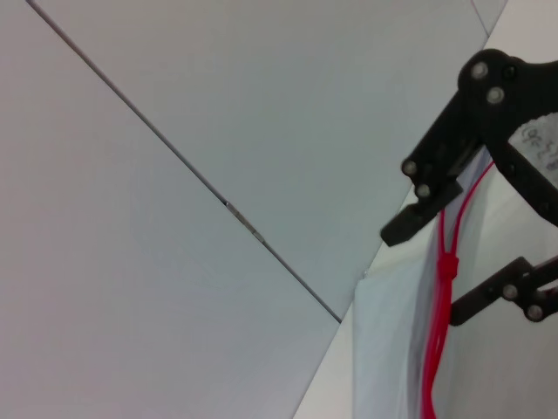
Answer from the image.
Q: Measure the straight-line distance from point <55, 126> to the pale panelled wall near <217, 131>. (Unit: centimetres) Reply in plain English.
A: In the real scene, point <55, 126> and the pale panelled wall near <217, 131> are separated by 11.1 centimeters, point to point.
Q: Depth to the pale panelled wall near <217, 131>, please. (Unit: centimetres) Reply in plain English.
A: The z-distance from the camera to the pale panelled wall near <217, 131> is 38.0 centimeters.
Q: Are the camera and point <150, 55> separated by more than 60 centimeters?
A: no
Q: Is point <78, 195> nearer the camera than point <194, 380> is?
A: yes
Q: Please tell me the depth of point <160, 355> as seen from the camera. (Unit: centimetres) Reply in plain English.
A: The photo places point <160, 355> at a depth of 35.2 centimeters.
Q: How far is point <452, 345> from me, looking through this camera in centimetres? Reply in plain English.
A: Point <452, 345> is at a depth of 37.6 centimeters.
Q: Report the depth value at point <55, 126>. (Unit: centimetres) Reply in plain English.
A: From the look of it, point <55, 126> is 31.0 centimeters from the camera.
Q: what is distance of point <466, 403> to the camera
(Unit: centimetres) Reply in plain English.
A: Point <466, 403> has a depth from the camera of 34.1 centimeters.
